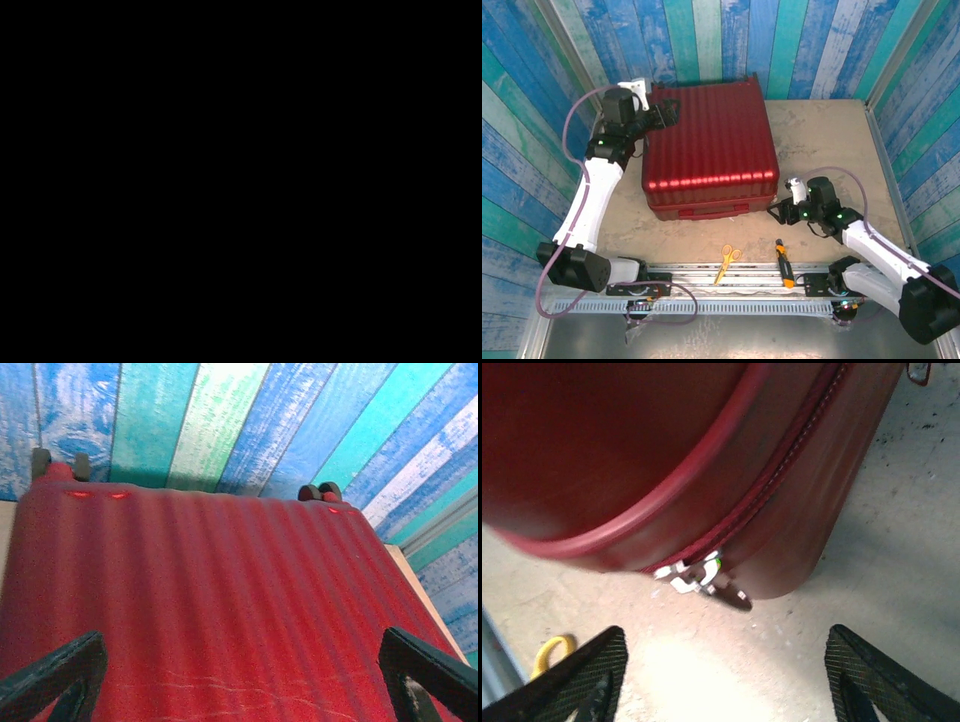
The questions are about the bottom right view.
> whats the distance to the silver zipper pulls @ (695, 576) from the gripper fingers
40 millimeters
